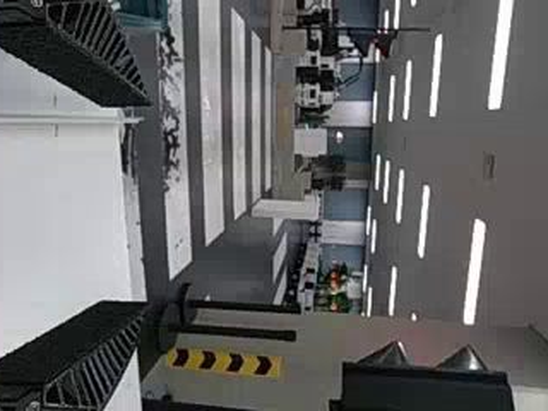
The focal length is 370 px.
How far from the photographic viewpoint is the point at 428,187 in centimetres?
609.4

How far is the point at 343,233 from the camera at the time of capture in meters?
14.569

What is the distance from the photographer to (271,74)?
603.8cm

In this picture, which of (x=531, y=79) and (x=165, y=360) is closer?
(x=165, y=360)

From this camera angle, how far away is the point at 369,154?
13.975 meters

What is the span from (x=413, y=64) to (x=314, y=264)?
6.163m

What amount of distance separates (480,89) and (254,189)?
2.989m

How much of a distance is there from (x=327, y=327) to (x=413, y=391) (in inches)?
52.18

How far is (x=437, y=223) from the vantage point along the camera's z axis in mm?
5514

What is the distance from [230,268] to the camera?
4.123 m

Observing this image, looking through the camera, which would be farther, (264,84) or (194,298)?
(264,84)

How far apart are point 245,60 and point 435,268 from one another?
397.1cm

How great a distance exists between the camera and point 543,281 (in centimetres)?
269.4

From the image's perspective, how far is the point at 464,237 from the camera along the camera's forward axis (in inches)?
171.81

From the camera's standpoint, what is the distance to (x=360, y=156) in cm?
1402.4

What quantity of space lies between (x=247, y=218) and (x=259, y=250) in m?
1.024

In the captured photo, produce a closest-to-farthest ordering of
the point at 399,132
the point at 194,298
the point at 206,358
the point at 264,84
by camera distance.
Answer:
1. the point at 206,358
2. the point at 194,298
3. the point at 264,84
4. the point at 399,132

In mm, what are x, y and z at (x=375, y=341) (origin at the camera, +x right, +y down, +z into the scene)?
(746, 996, 2688)

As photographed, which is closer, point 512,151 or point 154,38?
point 154,38

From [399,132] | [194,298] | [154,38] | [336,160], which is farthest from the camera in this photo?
[336,160]

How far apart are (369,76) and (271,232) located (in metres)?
9.294

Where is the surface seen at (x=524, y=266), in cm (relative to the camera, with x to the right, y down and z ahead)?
(206.1, 50.0, 297.0)

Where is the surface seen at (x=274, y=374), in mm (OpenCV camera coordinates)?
(8, 1091, 2396)
